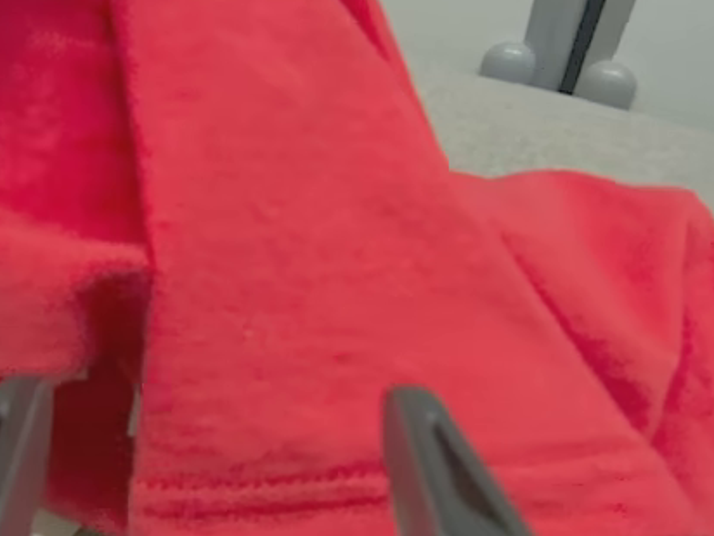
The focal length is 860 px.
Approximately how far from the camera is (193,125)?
125mm

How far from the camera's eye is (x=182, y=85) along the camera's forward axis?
12.6 cm

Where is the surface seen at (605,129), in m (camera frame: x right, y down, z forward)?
(0.099, -0.055, 0.371)

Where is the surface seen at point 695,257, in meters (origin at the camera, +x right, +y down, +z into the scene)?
(0.074, -0.002, 0.204)

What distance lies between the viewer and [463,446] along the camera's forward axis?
0.10m

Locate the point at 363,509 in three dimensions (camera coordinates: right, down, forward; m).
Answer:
(0.001, 0.036, 0.126)

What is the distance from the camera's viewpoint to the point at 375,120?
14.2cm

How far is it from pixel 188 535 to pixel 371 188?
0.06 metres

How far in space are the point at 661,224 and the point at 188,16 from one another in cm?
12.4

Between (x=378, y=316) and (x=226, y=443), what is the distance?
0.03m

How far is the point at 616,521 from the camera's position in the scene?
142mm

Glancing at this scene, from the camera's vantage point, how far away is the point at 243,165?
12.7cm

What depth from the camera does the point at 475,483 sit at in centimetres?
9.1

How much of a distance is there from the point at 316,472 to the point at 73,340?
0.133 ft

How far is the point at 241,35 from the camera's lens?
13.3 cm

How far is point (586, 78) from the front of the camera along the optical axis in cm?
66.5

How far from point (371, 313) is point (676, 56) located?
1.878ft
